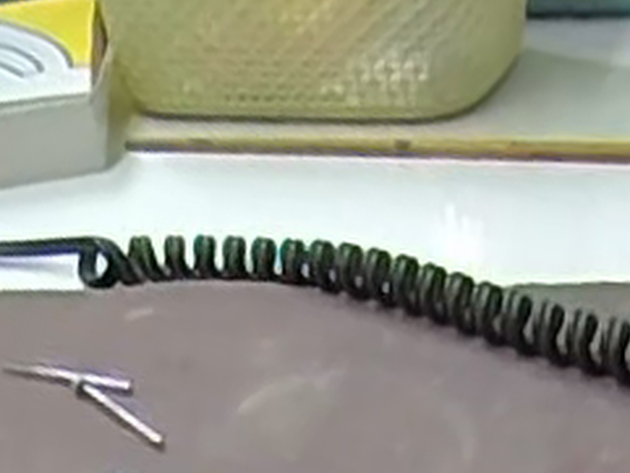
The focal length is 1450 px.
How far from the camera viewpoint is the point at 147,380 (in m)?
0.376

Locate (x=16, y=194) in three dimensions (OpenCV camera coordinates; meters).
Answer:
(-0.106, -0.015, 0.517)

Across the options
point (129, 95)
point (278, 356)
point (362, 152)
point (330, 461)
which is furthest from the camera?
point (129, 95)

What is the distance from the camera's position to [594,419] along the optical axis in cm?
34.0

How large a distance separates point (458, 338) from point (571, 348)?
32mm

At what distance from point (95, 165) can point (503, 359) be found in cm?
20.7

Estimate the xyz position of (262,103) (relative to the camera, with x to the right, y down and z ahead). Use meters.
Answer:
(-0.019, -0.050, 0.538)

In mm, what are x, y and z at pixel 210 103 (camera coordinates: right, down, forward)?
(-40, -50, 547)

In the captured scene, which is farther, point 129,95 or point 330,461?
point 129,95

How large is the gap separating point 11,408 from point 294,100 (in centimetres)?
19.7

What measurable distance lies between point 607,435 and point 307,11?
22.4 centimetres

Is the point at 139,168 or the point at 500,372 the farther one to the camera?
the point at 139,168

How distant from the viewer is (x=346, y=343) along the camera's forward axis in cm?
38.6

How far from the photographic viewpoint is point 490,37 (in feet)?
1.722

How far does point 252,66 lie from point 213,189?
1.85 inches

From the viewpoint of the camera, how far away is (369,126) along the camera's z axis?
1.745 feet

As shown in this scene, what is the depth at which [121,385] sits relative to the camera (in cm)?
37.5

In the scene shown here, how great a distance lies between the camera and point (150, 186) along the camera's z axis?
0.526 meters

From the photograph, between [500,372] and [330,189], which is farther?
[330,189]

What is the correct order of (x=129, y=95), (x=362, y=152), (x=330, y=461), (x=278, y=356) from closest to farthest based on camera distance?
1. (x=330, y=461)
2. (x=278, y=356)
3. (x=362, y=152)
4. (x=129, y=95)

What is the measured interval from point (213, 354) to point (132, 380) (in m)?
0.022

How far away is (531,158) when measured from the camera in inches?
19.12

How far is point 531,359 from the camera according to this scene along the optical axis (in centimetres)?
36.3
